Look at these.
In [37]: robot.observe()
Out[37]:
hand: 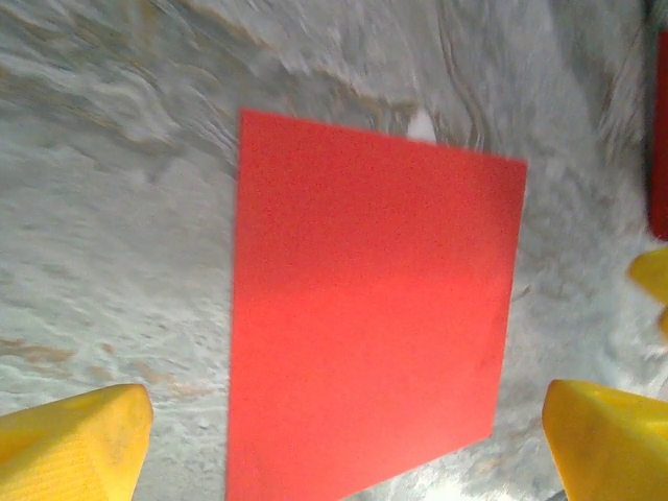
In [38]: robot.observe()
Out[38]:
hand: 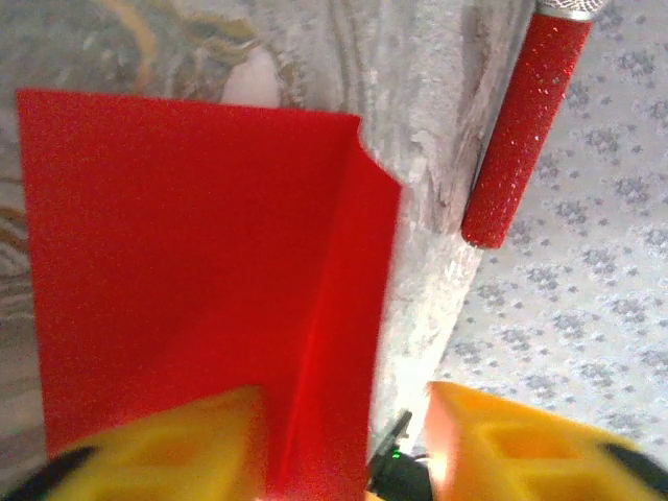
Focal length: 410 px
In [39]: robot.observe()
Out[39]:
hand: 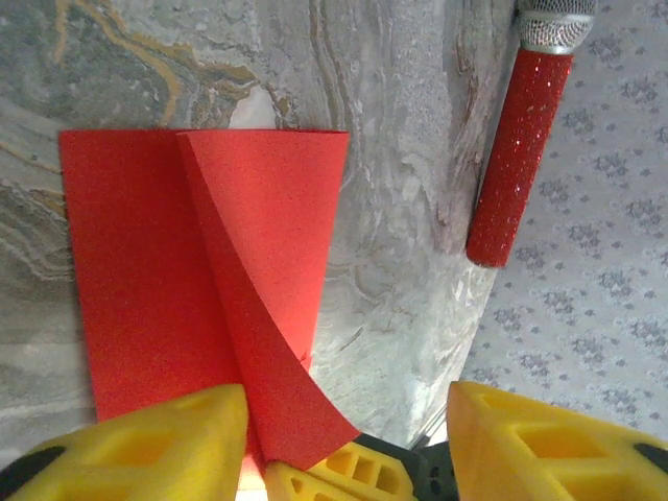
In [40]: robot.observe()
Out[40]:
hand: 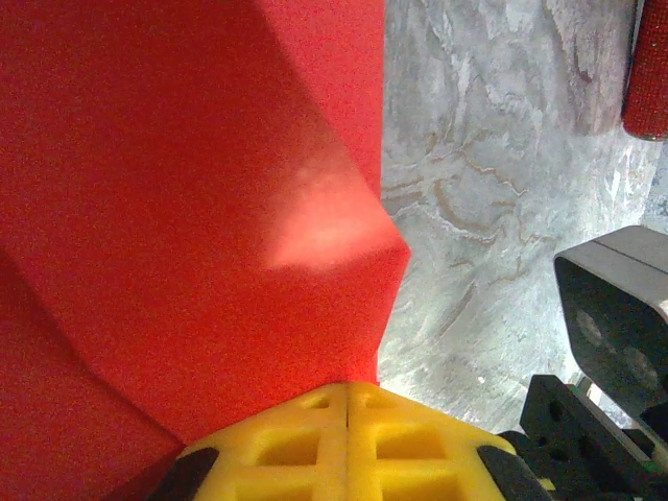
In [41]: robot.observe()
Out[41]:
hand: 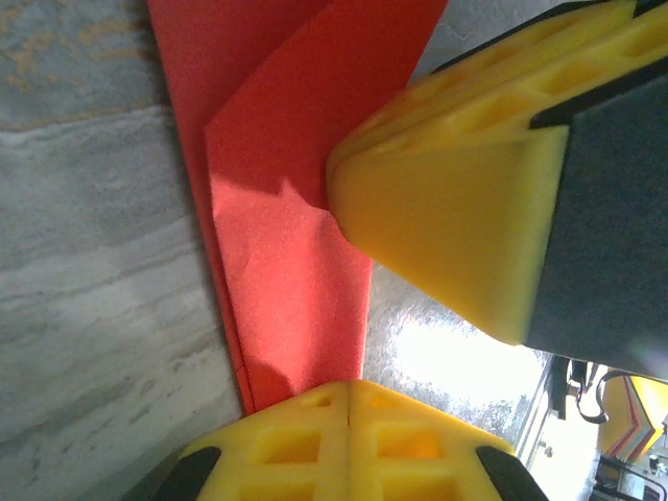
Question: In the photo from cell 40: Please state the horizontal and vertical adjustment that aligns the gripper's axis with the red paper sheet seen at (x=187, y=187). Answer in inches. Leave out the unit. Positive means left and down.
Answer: (0.8, -2.2)

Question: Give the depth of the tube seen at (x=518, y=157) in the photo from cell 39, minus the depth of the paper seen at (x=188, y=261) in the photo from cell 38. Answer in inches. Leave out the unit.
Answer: 9.3

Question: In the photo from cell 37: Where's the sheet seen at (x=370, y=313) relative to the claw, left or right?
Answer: right

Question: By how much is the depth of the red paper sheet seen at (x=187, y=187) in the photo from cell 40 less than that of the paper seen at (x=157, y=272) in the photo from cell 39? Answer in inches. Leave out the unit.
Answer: 2.1

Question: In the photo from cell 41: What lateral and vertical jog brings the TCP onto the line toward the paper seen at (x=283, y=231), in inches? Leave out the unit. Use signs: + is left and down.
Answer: (0.5, -1.7)

